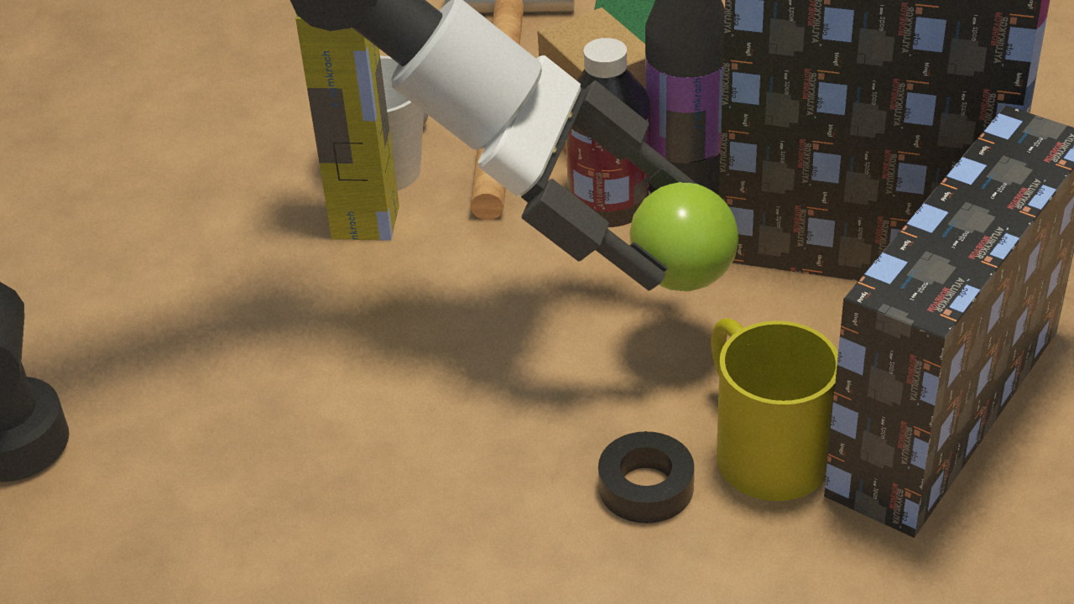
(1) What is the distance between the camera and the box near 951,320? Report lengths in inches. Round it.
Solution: Approx. 37in.
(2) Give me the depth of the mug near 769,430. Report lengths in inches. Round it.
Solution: Approx. 40in.
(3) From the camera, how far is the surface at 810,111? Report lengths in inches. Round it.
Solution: Approx. 44in.
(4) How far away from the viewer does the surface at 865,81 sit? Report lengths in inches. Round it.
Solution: Approx. 43in.
